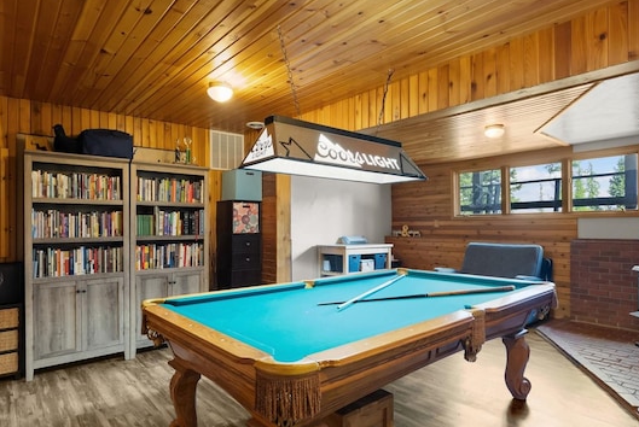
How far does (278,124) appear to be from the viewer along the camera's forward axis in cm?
207

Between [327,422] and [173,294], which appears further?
[173,294]

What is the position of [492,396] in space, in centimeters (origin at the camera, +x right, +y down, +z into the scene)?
(127, 136, 287)

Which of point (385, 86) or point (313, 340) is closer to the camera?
point (313, 340)

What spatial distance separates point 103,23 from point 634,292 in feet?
19.3

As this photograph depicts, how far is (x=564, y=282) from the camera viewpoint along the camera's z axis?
5.25 m

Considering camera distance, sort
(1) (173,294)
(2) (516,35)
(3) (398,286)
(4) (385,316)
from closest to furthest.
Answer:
(4) (385,316) < (2) (516,35) < (3) (398,286) < (1) (173,294)

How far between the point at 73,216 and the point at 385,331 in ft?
10.4

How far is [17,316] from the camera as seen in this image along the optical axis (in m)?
3.10

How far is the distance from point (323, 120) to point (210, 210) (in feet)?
6.33

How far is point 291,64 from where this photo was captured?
9.53 feet

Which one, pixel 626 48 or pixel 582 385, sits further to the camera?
pixel 582 385

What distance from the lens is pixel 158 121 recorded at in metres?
4.39

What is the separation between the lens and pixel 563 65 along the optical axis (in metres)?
2.45

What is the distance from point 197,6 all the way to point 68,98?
7.35 ft

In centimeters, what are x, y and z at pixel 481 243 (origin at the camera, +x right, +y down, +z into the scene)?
(236, 44, 574)

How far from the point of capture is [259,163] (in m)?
2.17

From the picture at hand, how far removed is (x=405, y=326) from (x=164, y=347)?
10.1 feet

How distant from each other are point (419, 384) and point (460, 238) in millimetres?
3616

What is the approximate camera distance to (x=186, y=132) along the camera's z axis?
461cm

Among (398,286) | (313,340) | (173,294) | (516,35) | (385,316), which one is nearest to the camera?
(313,340)

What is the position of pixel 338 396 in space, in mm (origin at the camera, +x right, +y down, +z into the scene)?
(68, 670, 1388)

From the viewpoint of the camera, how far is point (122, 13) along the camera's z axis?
7.07 feet
